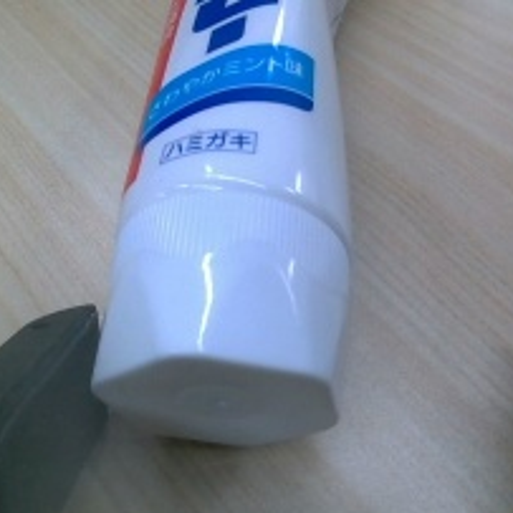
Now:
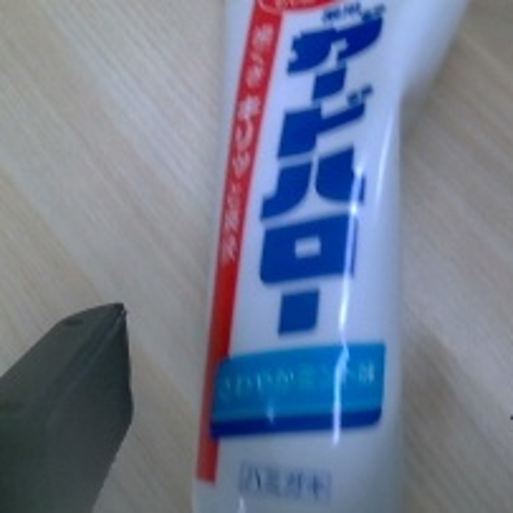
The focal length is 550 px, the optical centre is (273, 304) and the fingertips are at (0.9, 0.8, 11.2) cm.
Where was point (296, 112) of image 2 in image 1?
out of view
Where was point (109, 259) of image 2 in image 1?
[63, 129]
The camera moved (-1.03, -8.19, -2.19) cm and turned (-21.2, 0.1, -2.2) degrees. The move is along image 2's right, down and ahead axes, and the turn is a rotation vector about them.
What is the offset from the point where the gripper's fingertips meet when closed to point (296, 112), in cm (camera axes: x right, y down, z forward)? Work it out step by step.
Match in image 1: out of view, so can't triangulate
Depth ≈ 10.7 cm
Right of the camera = (x - centre x) × depth / focal length = (296 - 273) × 10.7 / 550 = 0.4 cm
Down from the camera = (y - centre y) × depth / focal length = (112 - 304) × 10.7 / 550 = -3.7 cm
From the fingertips = (right, down, depth) - fingertips = (0.4, -3.7, 10.7) - (0.9, 0.8, 11.2) = (-0.5, -4.5, -0.5) cm
Between the fingers? no
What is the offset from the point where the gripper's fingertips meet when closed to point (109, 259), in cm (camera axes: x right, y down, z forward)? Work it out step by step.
Match in image 1: (63, 129)
Lens distortion: small
With the camera's turn undone = (63, 129) rotated by (21.2, -0.1, 2.2) degrees = (27, -150)
Parallax in y = -150 - 259 = -409 px
Pixels from centre = -150 - 304 = -454 px
Depth = (focal length × move down - pixels from centre × move ahead) / parallax = (550 × (-8.19) - (-454) × (-2.19)) / (-409) = (-4504.5 - 994.26) / (-409) = -5498.76 / (-409) = 13.4 cm
Right of the camera = (x - centre x) × depth / focal length = (109 - 273) × 13.4 / 550 = -4.0 cm
Down from the camera = (y - centre y) × depth / focal length = (259 - 304) × 13.4 / 550 = -1.1 cm
From the fingertips = (right, down, depth) - fingertips = (-4.0, -1.1, 13.4) - (0.9, 0.8, 11.2) = (-4.9, -1.9, 2.2) cm
Between the fingers? no
